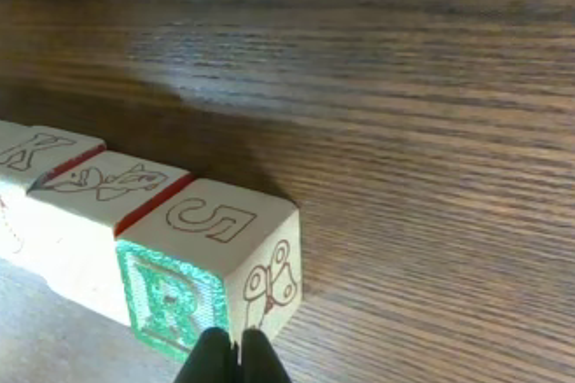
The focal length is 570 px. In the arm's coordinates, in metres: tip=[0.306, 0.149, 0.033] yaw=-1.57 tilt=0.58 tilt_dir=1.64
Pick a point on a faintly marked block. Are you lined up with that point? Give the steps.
Faintly marked block: at (210, 254)
Spot straight below the gripper: (337, 231)
Gap right in the picture ≈ -0.016 m
Gap up in the picture ≈ 0.004 m
Picture right, in the arm's axes = (cos(yaw), sin(yaw)) = (cos(-1.57), sin(-1.57)) = (0.001, -1.000)
Picture up, in the arm's axes = (-sin(yaw), cos(yaw)) = (1.000, 0.001)
Move = gap right × picture right + gap up × picture up = -0.016 × (0.001, -1.000) + 0.004 × (1.000, 0.001) = (0.004, 0.016) m
Target = tip + move = (0.306, 0.149) + (0.004, 0.016) = (0.310, 0.165) m
Length of the move = √(0.004² + 0.016²) = 0.016 m
Lined up (within 0.02 m)? 0.016 < 0.02, so yes
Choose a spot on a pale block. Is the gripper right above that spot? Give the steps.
Pale block: at (39, 153)
Spot straight below the gripper: (337, 231)
Gap right in the picture ≈ -0.081 m
Gap up in the picture ≈ 0.003 m
Picture right, in the arm's axes = (cos(yaw), sin(yaw)) = (cos(-1.57), sin(-1.57)) = (0.001, -1.000)
Picture up, in the arm's axes = (-sin(yaw), cos(yaw)) = (1.000, 0.001)
Move = gap right × picture right + gap up × picture up = -0.081 × (0.001, -1.000) + 0.003 × (1.000, 0.001) = (0.003, 0.081) m
Target = tip + move = (0.306, 0.149) + (0.003, 0.081) = (0.309, 0.230) m
Length of the move = √(0.003² + 0.081²) = 0.081 m
Lined up (within 0.02 m)? 0.081 ≥ 0.02, so no
